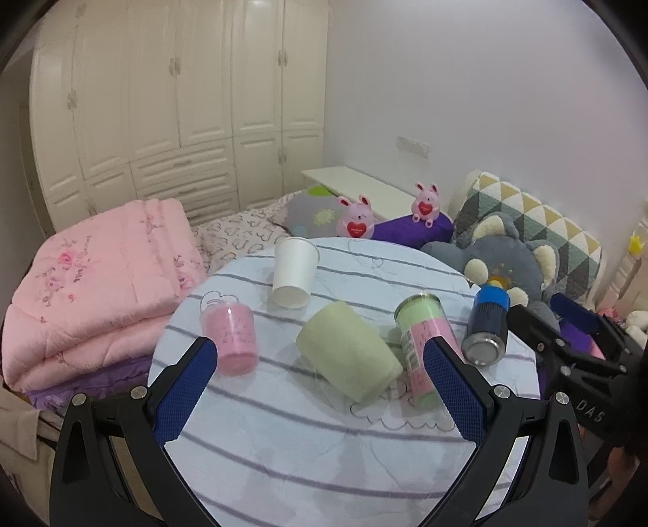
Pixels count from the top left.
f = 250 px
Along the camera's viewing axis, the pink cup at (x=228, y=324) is 26.0 cm out.
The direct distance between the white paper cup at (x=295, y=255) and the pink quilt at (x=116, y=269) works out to 72.8 cm.
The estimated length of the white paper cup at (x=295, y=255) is 10.4 cm.
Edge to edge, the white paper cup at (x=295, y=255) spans 5.8 cm.
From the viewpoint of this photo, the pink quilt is 65.3 cm away.
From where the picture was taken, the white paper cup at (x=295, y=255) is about 35.9 cm away.
